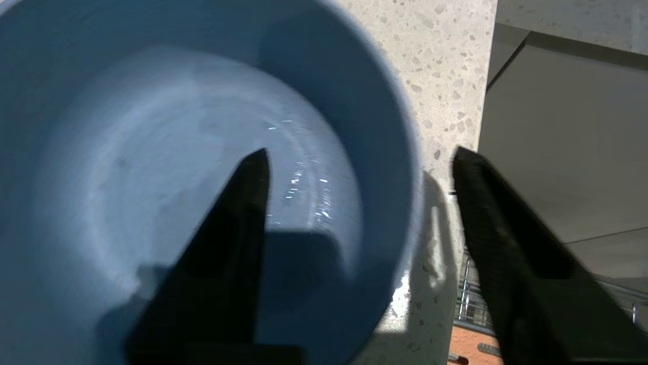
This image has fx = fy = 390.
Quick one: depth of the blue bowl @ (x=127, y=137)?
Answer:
14.9 cm
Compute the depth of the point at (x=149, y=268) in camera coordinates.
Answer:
14.6 cm
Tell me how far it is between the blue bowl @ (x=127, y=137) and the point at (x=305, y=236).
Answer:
7.9 cm
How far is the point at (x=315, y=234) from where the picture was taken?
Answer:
14.4 cm
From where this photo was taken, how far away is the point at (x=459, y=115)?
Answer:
15.9 cm
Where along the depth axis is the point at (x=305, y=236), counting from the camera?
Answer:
14.4 cm
